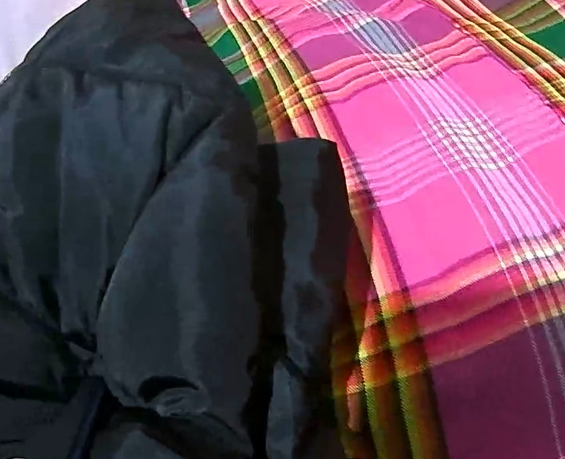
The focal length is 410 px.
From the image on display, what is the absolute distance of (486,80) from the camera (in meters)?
0.16

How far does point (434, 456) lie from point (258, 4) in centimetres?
32.3

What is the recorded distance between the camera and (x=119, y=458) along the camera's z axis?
0.245 feet

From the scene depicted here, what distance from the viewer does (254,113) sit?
0.686 feet

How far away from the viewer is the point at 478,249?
0.389 ft

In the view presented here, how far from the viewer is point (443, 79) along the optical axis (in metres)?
0.17

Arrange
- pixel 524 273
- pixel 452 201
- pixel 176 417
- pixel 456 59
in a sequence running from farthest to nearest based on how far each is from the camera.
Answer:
1. pixel 456 59
2. pixel 452 201
3. pixel 524 273
4. pixel 176 417

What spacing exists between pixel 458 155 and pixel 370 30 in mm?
112

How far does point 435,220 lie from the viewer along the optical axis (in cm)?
13.1

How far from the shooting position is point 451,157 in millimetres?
143

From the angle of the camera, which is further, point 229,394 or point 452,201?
point 452,201

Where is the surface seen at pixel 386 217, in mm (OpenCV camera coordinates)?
(36, -5, 139)

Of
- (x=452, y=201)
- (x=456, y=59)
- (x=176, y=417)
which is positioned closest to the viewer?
(x=176, y=417)

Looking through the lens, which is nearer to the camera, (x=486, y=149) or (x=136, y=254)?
(x=136, y=254)

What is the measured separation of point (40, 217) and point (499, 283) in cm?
14.7

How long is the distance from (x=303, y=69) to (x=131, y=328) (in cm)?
16.6

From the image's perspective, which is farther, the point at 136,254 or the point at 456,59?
the point at 456,59

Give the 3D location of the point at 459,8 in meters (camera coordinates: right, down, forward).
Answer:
(0.111, -0.130, 0.200)

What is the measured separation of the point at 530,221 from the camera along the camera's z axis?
11.6 centimetres

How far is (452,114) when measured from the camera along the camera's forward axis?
156mm

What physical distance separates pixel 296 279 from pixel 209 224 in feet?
0.09

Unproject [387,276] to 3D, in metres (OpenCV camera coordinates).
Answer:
(0.033, 0.014, 0.126)

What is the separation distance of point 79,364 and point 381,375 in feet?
0.31
